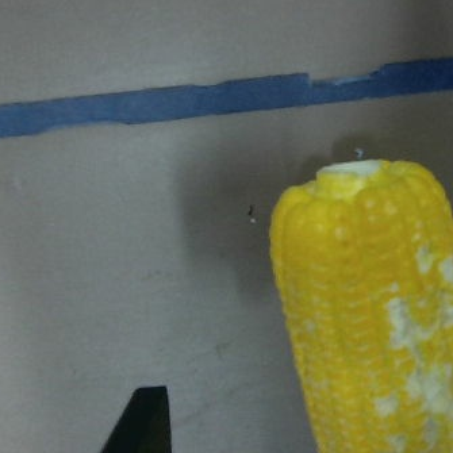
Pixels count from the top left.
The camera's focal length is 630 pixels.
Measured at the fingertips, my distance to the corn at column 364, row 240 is 1.6 in.
